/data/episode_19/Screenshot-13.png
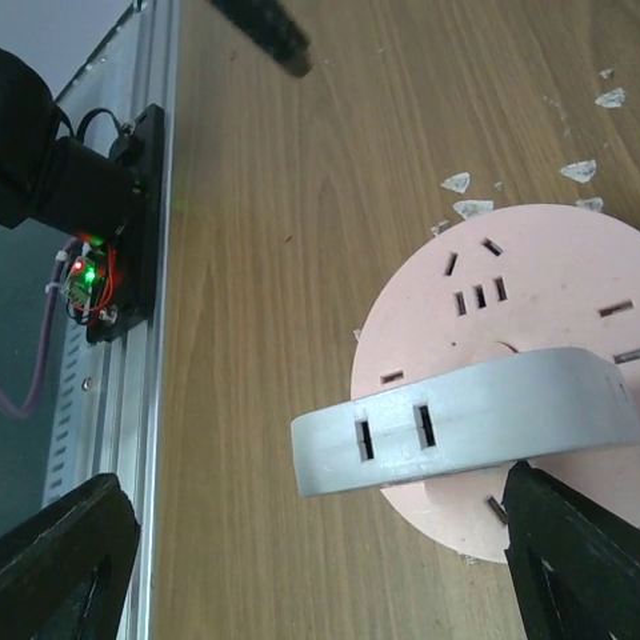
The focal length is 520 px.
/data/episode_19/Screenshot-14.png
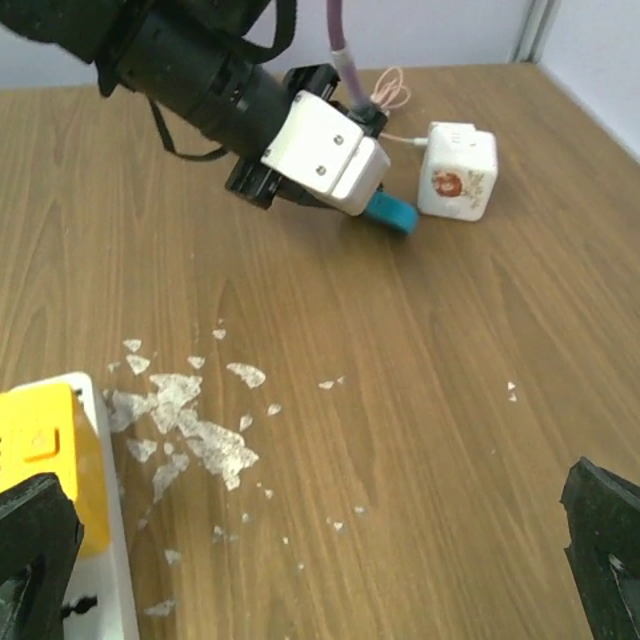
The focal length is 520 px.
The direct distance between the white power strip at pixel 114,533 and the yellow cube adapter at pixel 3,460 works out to 7.5 cm.
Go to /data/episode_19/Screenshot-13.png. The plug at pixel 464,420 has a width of 1.6 cm.
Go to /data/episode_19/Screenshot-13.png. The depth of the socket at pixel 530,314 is 14.2 cm.
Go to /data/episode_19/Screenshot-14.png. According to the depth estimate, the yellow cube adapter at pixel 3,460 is 20.2 cm from the camera.
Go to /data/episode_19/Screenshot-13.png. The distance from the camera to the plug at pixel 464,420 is 8.6 cm.
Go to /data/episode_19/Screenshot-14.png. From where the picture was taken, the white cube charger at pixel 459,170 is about 41.8 cm away.
